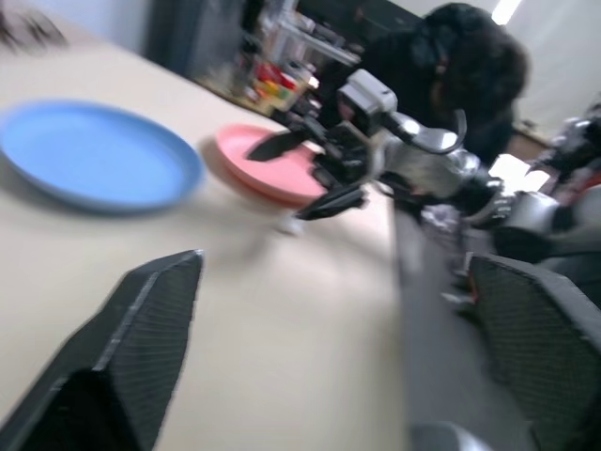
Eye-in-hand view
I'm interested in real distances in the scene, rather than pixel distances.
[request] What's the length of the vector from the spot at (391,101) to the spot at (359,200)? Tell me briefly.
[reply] That's roughly 9.9 centimetres.
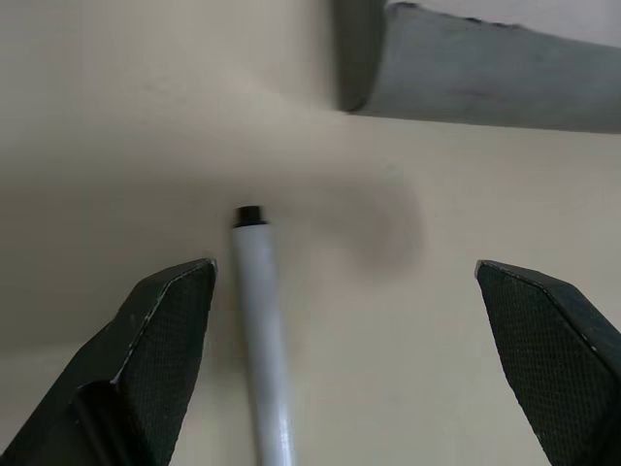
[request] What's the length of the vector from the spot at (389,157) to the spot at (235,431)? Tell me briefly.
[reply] That's roughly 10.5 centimetres.
